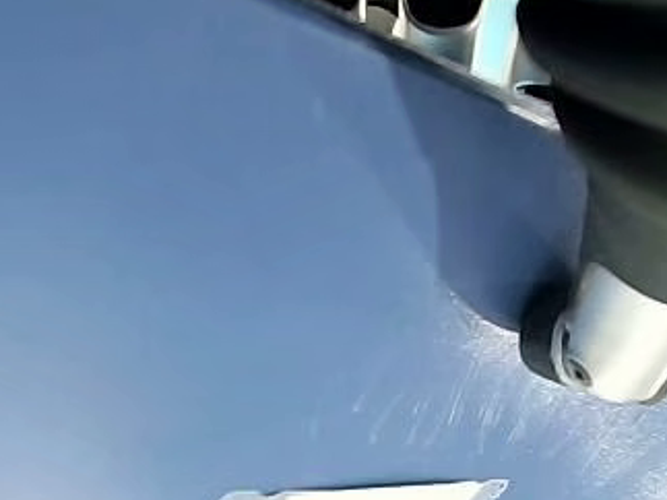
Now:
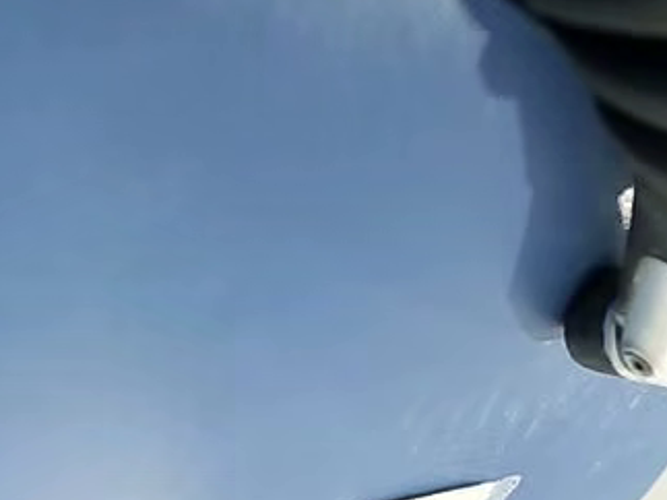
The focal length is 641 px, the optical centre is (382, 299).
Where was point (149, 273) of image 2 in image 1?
out of view
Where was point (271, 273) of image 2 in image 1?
out of view
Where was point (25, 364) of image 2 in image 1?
out of view
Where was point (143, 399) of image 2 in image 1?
out of view
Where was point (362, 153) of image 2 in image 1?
out of view
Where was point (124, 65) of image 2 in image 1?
out of view
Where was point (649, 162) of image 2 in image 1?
on the gripper
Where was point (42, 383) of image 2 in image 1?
out of view
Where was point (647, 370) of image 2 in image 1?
on the gripper
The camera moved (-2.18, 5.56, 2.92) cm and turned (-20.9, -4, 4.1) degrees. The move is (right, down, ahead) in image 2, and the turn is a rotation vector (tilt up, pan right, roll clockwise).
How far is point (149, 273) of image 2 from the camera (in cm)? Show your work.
Same point in image 1: out of view, so can't triangulate
Estimated depth: about 7.6 cm
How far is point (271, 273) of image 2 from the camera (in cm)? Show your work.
Same point in image 1: out of view, so can't triangulate
Estimated depth: about 8.3 cm
